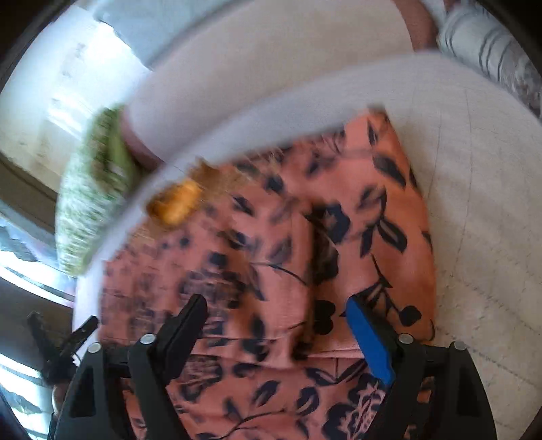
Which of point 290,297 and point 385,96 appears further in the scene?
point 385,96

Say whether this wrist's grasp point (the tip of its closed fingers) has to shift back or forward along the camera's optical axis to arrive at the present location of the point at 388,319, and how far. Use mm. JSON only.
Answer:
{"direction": "back", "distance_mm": 34}

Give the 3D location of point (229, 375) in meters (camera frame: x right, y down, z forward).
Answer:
(-0.035, 0.110, 0.137)

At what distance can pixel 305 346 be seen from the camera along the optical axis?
4.64 inches

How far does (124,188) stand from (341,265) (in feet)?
1.77

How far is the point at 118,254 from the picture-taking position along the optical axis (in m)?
0.32

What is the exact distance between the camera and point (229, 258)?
178mm

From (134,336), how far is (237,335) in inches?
7.39

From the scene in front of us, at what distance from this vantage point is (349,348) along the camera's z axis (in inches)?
4.11

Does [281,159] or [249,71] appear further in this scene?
[249,71]

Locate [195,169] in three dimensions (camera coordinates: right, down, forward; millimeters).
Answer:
(-106, -91, 263)

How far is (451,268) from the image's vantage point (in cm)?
9.9

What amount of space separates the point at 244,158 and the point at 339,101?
0.473 ft

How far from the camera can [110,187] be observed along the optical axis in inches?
15.80

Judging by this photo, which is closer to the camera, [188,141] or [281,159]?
[281,159]

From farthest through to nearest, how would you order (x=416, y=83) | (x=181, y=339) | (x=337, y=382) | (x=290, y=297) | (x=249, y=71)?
(x=249, y=71) → (x=416, y=83) → (x=290, y=297) → (x=337, y=382) → (x=181, y=339)

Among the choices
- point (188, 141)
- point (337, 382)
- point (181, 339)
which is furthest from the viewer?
point (188, 141)

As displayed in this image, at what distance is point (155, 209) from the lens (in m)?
0.28

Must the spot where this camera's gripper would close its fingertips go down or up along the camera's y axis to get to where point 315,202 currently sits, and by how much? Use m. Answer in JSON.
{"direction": "up", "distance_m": 0.062}

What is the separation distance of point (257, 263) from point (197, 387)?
0.13 metres

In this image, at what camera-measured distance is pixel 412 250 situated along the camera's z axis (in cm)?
10.5

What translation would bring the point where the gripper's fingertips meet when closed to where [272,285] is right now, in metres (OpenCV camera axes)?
(-0.002, 0.000, 0.021)

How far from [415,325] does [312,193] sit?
12.0cm

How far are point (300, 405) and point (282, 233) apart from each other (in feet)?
0.42

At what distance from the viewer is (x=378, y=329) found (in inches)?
3.01

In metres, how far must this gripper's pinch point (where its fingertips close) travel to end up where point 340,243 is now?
0.06

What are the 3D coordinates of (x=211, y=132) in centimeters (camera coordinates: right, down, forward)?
(-12.4, -20.6, 37.2)
